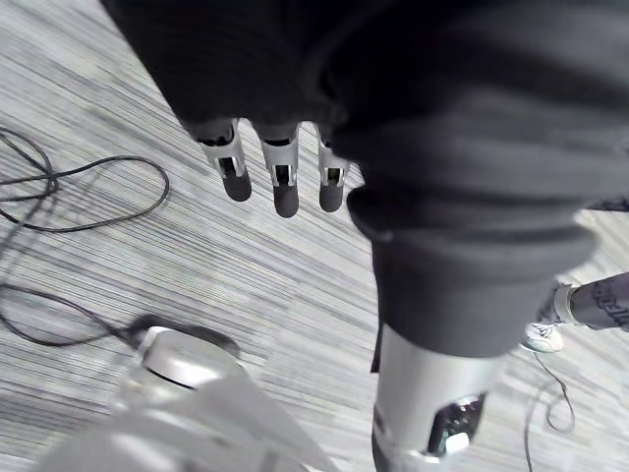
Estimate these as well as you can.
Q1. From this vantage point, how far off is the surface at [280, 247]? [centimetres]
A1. 59.5

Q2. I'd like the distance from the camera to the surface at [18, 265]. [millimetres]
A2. 435

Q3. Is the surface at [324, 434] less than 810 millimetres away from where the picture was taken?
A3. yes

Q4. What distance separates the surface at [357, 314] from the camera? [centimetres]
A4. 66.2

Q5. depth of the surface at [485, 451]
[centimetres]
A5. 81.2

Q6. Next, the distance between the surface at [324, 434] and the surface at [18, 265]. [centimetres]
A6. 61.2

